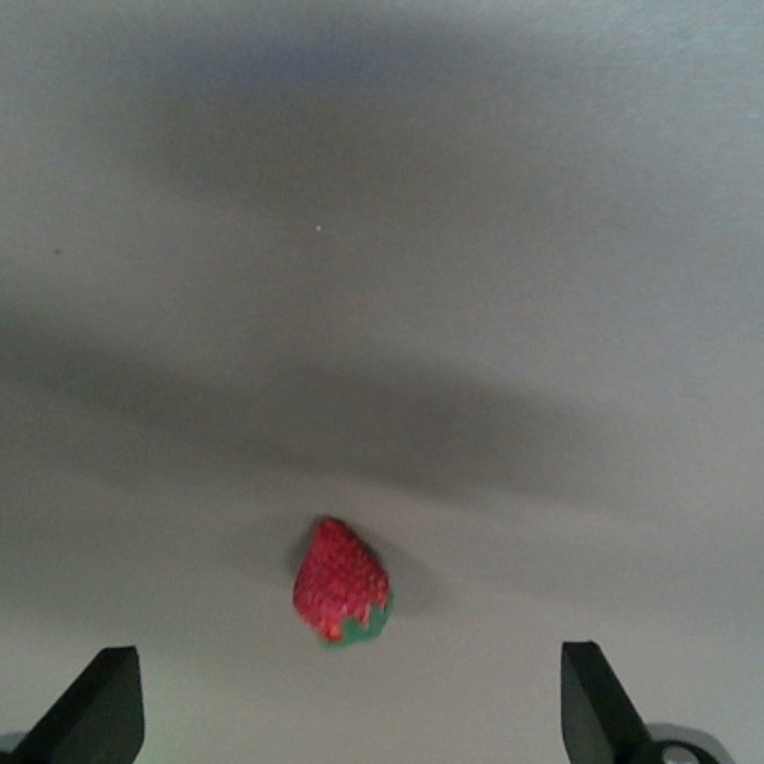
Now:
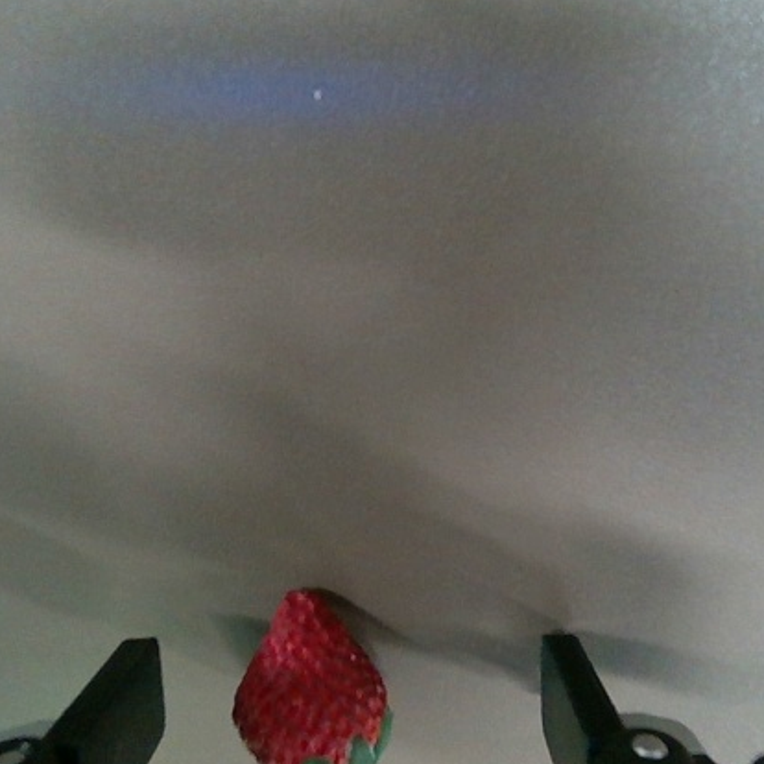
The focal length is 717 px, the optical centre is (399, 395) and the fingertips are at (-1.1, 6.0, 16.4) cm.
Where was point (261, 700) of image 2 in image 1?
[313, 588]
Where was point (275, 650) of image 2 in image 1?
[316, 557]
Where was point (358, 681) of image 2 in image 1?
[371, 571]
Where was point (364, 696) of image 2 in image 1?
[375, 580]
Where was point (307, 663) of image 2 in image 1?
[337, 564]
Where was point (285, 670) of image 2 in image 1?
[323, 569]
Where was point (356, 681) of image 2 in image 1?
[369, 571]
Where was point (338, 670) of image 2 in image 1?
[358, 566]
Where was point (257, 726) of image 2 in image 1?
[312, 604]
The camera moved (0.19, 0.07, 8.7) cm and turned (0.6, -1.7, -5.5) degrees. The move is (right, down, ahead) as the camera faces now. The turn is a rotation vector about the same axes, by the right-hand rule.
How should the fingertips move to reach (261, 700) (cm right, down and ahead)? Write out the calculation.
In image 1: (313, 588)
Lens distortion: small
Without the rotation = (313, 588) rotated by (-0.6, 1.7, 5.5) degrees = (316, 587)
Disparity in y = 587 - 700 = -113 px
Pixels from centre = 587 - 395 = 192 px
Depth = (focal length · move down - pixels from centre · move ahead) / disparity = (717 · 0.07 - 192 · 8.7) / (-113) = (50.19 - 1670.4) / (-113) = -1620.21 / (-113) = 14.3 cm
Right of the camera = (x - centre x) · depth / focal length = (261 - 399) · 14.3 / 717 = -2.8 cm
Down from the camera = (y - centre y) · depth / focal length = (700 - 395) · 14.3 / 717 = 6.1 cm
From the fingertips = (right, down, depth) - fingertips = (-2.8, 6.1, 14.3) - (-1.1, 6.0, 16.4) = (-1.7, 0.1, -2.1) cm
Would the fingertips close on that exact spot? yes
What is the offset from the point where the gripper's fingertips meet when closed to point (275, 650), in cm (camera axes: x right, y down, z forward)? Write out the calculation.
In image 1: (316, 557)
Lens distortion: small
Without the rotation = (316, 557) rotated by (-0.6, 1.7, 5.5) degrees = (322, 557)
Disparity in y = 557 - 650 = -93 px
Pixels from centre = 557 - 395 = 162 px
Depth = (focal length · move down - pixels from centre · move ahead) / disparity = (717 · 0.07 - 162 · 8.7) / (-93) = (50.19 - 1409.4) / (-93) = -1359.21 / (-93) = 14.6 cm
Right of the camera = (x - centre x) · depth / focal length = (275 - 399) · 14.6 / 717 = -2.5 cm
Down from the camera = (y - centre y) · depth / focal length = (650 - 395) · 14.6 / 717 = 5.2 cm
From the fingertips = (right, down, depth) - fingertips = (-2.5, 5.2, 14.6) - (-1.1, 6.0, 16.4) = (-1.4, -0.8, -1.8) cm
Would the fingertips close on that exact spot? yes
